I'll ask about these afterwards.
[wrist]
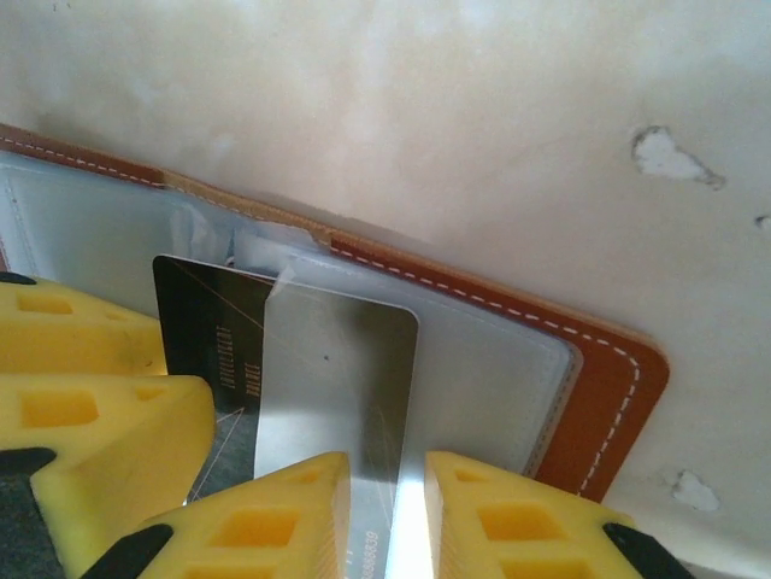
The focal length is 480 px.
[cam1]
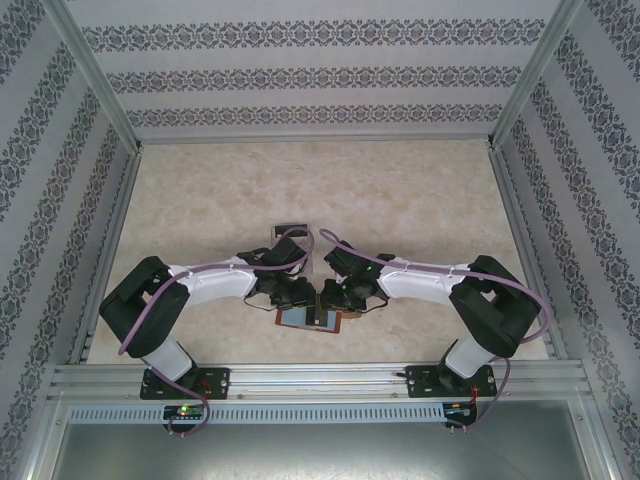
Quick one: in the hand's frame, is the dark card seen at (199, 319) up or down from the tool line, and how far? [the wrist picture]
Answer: up: 2.5cm
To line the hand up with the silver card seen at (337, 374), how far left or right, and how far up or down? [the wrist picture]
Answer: left: 1.0cm / up: 1.8cm
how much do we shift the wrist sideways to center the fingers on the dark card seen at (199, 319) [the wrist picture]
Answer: left: 3.9cm
